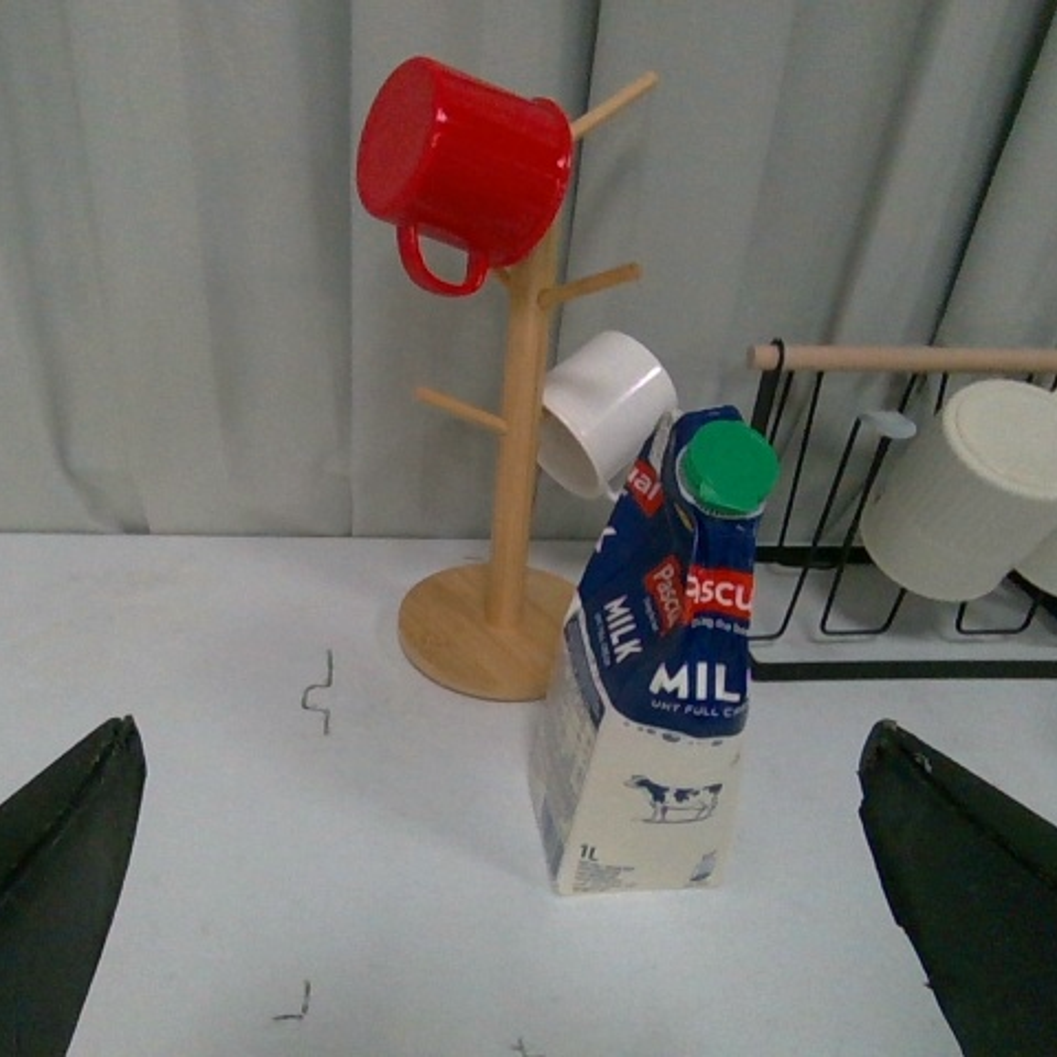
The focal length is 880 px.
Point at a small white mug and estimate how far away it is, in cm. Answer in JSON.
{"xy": [608, 395], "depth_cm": 45.2}
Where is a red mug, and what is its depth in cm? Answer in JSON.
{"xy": [461, 159], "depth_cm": 34.4}
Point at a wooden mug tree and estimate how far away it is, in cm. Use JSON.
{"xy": [481, 626], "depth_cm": 51.6}
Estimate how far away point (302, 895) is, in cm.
37.6
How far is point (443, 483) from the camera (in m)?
0.587
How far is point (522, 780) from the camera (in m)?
0.436
